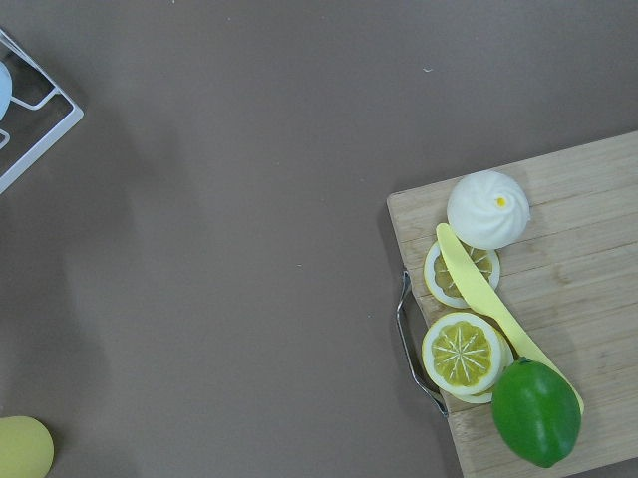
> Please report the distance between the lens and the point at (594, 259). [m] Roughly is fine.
Approximately 0.36m.
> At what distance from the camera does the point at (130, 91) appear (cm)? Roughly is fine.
Close to 41cm.
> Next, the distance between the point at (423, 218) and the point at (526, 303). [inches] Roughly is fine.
Around 4in.
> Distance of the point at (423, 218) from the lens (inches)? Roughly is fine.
14in, roughly.
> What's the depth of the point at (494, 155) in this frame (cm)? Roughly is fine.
Somewhere near 39cm.
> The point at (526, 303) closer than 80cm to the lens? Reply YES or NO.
YES.
